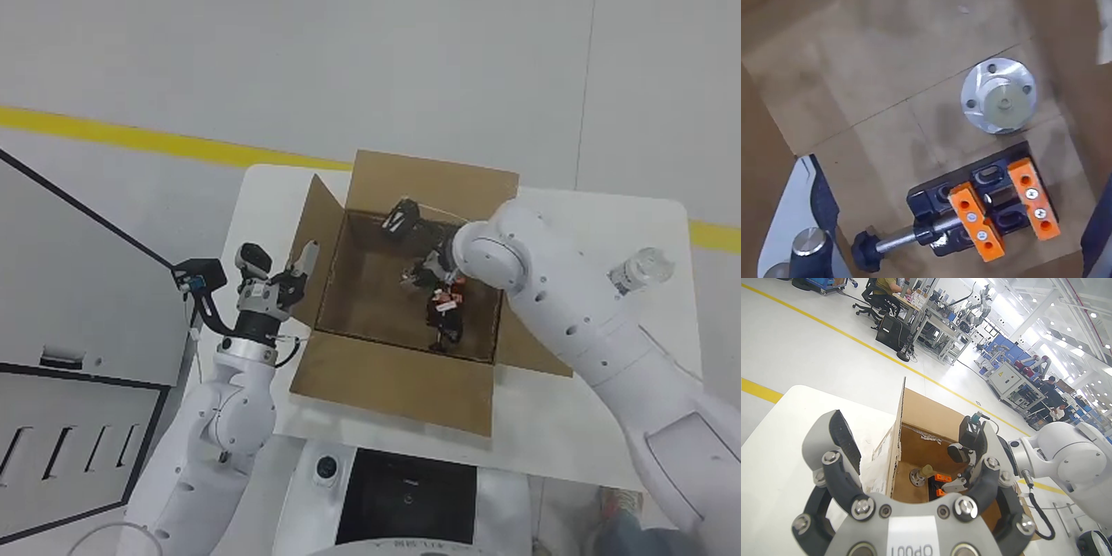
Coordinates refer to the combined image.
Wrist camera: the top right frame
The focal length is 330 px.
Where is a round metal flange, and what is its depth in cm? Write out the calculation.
Position in the image: (1002, 101)
Edge pixels: (995, 134), (1003, 57)
Span in the image = sqrt((1003 - 995)**2 + (134 - 57)**2) = 77 px
Physical span ~ 5.7 cm
Distance from the camera = focal length * physical span / span in the image = 330 * 5.7 / 77 = 24.4 cm
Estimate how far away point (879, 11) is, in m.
0.243
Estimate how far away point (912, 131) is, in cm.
26.2
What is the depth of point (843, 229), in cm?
28.4
